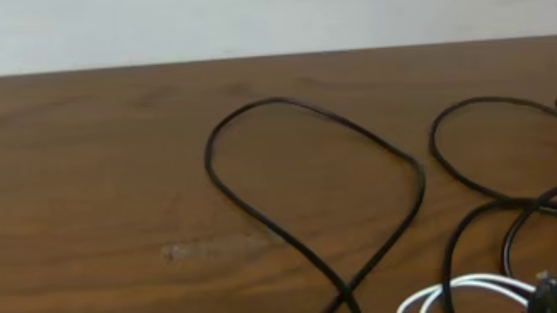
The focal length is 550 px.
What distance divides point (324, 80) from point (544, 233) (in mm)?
270

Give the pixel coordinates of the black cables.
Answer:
(283, 102)

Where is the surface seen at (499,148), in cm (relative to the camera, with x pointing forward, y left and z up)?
(47.8, -18.4, 0.7)

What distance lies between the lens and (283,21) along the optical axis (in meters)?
0.620

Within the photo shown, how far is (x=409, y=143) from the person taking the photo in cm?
48.0

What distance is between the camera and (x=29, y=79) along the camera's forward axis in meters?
0.574

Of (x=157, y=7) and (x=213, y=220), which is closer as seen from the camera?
(x=213, y=220)

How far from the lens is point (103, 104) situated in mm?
528

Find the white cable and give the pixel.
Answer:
(470, 283)

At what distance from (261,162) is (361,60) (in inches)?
9.34

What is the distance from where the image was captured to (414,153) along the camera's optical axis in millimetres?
467

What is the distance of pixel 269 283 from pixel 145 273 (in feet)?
0.254

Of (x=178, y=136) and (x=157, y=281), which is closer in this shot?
(x=157, y=281)

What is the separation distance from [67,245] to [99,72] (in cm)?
28.3

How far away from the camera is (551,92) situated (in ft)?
1.868

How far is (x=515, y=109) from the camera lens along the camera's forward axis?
0.536 meters

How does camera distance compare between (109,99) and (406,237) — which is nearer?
(406,237)

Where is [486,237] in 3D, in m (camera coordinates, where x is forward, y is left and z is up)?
(0.382, -0.138, -0.054)

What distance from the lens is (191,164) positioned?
0.445m
